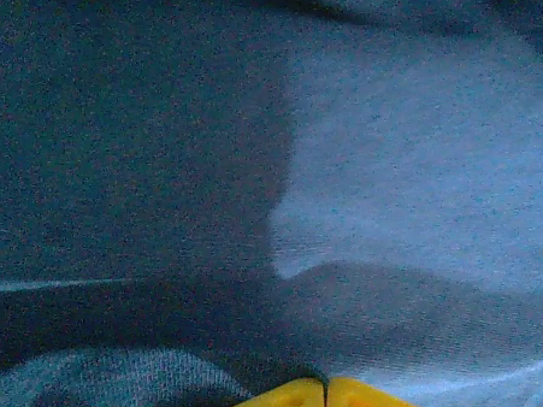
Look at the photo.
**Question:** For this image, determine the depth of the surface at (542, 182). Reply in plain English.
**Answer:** 114 mm from the camera.

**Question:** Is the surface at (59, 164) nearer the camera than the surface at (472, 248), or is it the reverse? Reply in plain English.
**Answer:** The surface at (59, 164) is closest.

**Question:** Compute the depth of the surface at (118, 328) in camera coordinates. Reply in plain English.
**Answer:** The camera is 87 mm from the surface at (118, 328).

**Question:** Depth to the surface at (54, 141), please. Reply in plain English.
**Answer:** 71 mm.

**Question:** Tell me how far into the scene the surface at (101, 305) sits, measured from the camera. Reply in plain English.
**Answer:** Roughly 84 mm from the viewpoint.

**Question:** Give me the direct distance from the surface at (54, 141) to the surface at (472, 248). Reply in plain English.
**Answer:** Around 96 mm.

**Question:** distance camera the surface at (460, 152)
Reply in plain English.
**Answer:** 102 mm from the camera.

